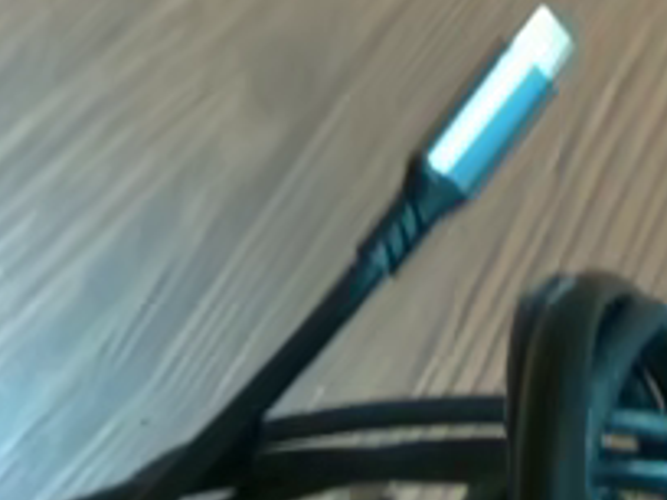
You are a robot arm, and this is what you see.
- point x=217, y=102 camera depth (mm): 420
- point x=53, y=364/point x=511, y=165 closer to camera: point x=53, y=364
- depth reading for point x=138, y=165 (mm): 407
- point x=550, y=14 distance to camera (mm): 462
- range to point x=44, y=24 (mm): 414
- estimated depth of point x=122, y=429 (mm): 379
